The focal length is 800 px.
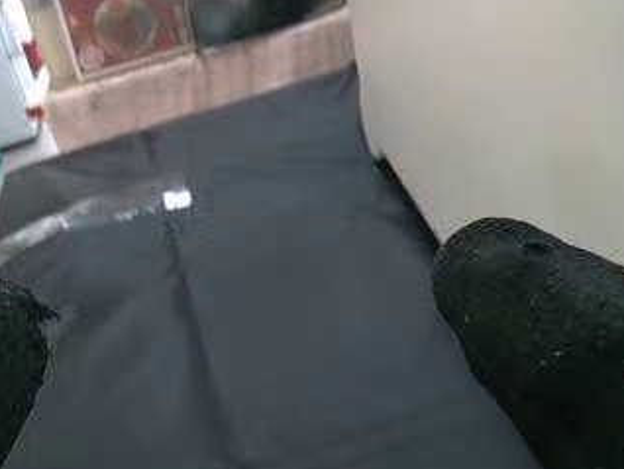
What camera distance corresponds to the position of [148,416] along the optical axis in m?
0.341

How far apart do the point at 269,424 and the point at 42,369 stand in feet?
0.739

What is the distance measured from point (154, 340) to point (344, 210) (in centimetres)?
15.2

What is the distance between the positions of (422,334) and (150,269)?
7.46 inches

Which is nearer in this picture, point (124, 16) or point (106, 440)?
point (106, 440)

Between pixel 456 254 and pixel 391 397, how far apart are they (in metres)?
0.227

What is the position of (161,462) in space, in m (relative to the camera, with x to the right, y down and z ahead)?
(-0.059, 0.090, 0.312)

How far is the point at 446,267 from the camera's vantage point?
0.340 ft

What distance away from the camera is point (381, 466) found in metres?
0.288

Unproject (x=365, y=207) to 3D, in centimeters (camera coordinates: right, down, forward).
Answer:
(3.2, -1.7, 49.2)

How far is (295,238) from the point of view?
470 mm

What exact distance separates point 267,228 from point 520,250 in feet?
1.327

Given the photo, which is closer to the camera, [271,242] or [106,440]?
[106,440]

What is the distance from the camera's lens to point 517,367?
90 mm

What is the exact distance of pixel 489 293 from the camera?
94 millimetres

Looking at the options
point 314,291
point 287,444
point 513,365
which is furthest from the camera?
point 314,291

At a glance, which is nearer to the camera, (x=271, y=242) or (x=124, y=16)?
(x=271, y=242)

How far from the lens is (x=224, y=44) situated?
43.13 inches

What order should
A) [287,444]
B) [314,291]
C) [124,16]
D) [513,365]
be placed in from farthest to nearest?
[124,16] → [314,291] → [287,444] → [513,365]

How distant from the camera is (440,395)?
0.316 m

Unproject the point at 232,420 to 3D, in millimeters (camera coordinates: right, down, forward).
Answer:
(-33, 76, 327)

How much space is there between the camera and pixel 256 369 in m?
0.358

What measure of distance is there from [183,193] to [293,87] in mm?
246
